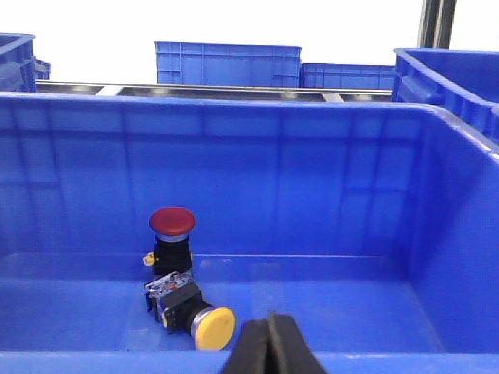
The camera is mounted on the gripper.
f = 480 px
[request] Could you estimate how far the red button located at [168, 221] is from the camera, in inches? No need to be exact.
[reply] 16 inches
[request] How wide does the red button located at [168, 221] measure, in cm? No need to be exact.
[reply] 4 centimeters
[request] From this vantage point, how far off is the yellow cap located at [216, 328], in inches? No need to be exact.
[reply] 15 inches
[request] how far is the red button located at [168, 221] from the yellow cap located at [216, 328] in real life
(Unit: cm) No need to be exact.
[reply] 10 centimeters
